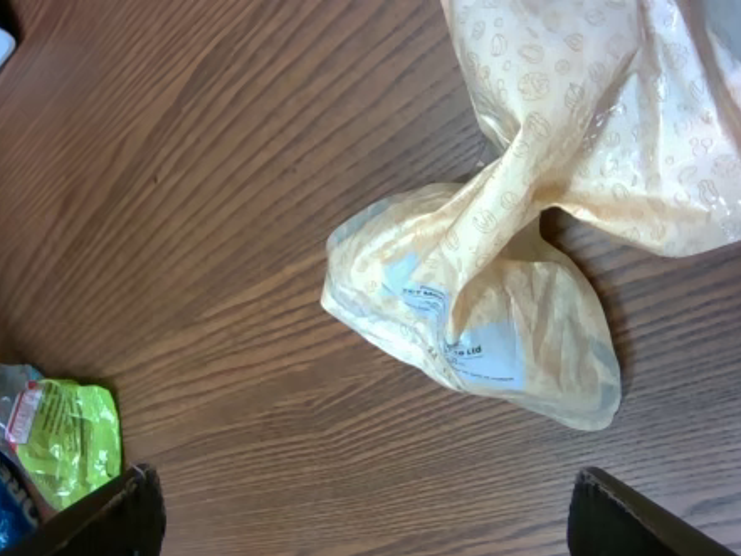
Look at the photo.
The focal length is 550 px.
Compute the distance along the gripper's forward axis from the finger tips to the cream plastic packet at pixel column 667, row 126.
about 9.9 cm
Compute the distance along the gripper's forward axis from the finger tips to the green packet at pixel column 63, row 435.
about 26.2 cm
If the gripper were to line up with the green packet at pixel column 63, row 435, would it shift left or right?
left
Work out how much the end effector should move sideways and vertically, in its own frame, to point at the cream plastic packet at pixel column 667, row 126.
9.1 cm to the right; 5.1 cm up
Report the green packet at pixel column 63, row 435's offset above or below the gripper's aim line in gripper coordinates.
19.7 cm down
